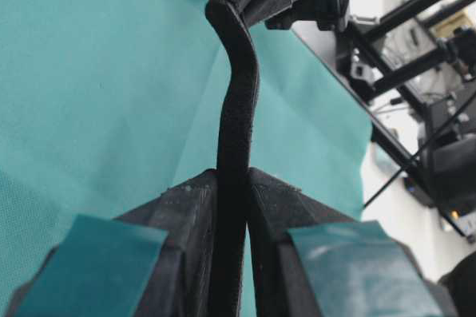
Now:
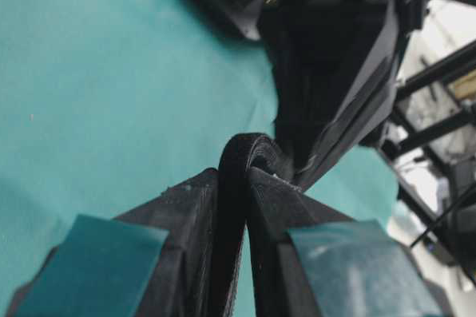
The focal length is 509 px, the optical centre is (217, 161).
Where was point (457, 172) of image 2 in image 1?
[433, 111]
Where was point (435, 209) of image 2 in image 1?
[410, 149]
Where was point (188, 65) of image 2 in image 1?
[144, 6]
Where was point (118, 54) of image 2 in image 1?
out of view
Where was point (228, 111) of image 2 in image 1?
[189, 54]
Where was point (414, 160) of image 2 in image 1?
[390, 103]
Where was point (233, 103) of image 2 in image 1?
[195, 46]
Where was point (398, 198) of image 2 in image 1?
[372, 139]
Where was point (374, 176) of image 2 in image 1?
[347, 119]
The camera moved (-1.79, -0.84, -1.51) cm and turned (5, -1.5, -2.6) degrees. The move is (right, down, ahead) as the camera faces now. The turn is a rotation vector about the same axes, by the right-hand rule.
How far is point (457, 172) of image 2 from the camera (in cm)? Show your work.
In image 1: (433, 111)
Lens distortion: small
Without the rotation = (433, 111) rotated by (-5, 1.5, 2.6) degrees = (449, 165)
Disparity in x = 449 - 457 = -8 px, too small to triangulate
Depth ≈ 74.5 cm
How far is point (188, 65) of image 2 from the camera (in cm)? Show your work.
In image 1: (144, 6)
Lens distortion: small
Without the rotation = (144, 6) rotated by (-5, 1.5, 2.6) degrees = (165, 51)
Disparity in x = 165 - 188 = -23 px
Pixels from centre = 165 - 217 = -52 px
Depth = (focal length × move right - pixels from centre × move ahead) / disparity = (509 × (-1.79) - (-52) × (-1.51)) / (-23) = (-911.11 - 78.52) / (-23) = -989.63 / (-23) = 43.0 cm
